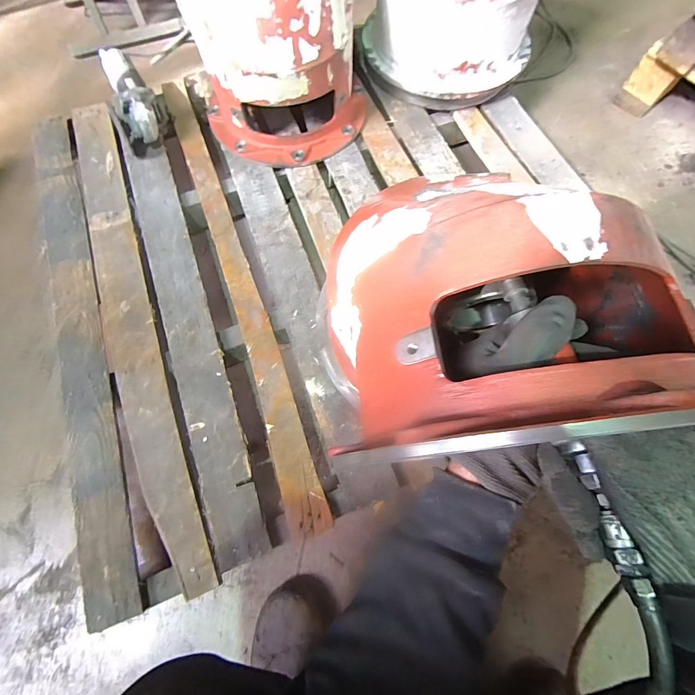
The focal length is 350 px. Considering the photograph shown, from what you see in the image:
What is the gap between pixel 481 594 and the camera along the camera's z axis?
0.227 metres

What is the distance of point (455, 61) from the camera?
2.192ft

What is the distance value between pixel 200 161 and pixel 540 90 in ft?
2.798

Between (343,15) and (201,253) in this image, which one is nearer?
(343,15)

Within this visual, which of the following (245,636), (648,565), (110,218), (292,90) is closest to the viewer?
(648,565)

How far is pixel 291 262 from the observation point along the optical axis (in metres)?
0.621

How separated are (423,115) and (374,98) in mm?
118

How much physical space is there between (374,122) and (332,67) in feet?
0.545

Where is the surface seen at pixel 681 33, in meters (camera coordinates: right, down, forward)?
(0.732, -0.688, 0.761)

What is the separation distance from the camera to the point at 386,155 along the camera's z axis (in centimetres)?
70.8

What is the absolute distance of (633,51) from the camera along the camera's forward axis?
92.9 cm

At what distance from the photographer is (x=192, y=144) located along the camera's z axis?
720 mm

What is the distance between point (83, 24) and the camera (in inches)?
37.60

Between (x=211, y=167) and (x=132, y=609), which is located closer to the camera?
(x=132, y=609)

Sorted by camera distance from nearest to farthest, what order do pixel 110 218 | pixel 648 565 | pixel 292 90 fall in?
pixel 648 565, pixel 292 90, pixel 110 218

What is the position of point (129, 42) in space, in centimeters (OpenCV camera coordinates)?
(-58.6, -82.1, 93.4)

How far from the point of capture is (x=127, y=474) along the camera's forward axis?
0.540 meters

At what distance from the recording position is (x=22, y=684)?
1.722ft

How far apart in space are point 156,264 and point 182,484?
0.384 m

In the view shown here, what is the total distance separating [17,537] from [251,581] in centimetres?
41.6

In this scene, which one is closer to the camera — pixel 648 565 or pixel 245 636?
pixel 648 565

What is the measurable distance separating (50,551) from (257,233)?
2.123ft

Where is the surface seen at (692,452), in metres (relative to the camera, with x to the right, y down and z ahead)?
(0.184, 0.056, 0.185)
